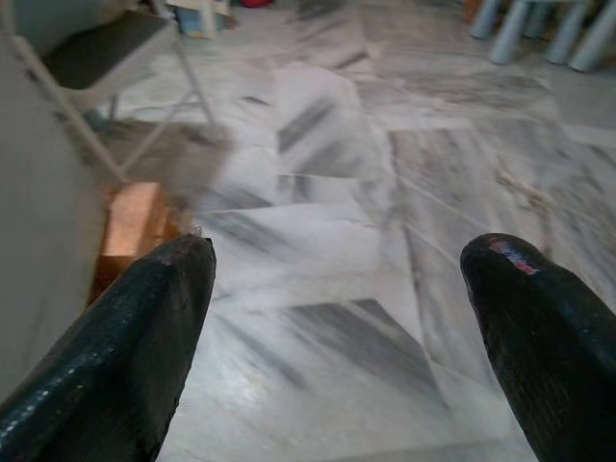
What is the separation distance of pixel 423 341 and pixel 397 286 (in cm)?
14.2

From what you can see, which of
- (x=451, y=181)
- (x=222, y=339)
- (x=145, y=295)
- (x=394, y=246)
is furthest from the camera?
(x=451, y=181)

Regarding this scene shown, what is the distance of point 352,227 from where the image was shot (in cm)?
105.8

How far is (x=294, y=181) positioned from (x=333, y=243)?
0.257 meters

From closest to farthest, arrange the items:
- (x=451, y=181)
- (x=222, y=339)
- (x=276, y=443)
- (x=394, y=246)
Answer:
(x=276, y=443), (x=222, y=339), (x=394, y=246), (x=451, y=181)

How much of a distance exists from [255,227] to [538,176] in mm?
882

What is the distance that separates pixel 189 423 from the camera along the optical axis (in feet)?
2.458

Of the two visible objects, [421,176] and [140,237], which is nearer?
[140,237]

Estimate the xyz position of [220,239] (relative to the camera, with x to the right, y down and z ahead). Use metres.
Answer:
(-0.237, 0.034, 1.028)

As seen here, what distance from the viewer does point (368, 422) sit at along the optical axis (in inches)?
30.04

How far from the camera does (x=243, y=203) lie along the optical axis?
111.1 centimetres

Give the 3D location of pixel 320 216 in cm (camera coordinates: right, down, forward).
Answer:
(2.7, -2.9, 108.4)

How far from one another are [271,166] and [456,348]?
28.80 inches

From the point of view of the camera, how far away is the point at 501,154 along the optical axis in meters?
1.265

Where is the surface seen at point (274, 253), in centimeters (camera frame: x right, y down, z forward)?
(-9.2, 7.0, 100.1)

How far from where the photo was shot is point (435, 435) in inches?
29.72

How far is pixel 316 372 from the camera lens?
2.684 ft

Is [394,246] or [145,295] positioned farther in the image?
[394,246]

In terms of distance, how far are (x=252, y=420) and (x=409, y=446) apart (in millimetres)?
306

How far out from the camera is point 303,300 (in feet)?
3.015

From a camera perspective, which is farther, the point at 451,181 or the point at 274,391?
the point at 451,181

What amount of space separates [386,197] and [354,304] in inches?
14.30

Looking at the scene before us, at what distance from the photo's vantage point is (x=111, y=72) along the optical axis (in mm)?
830
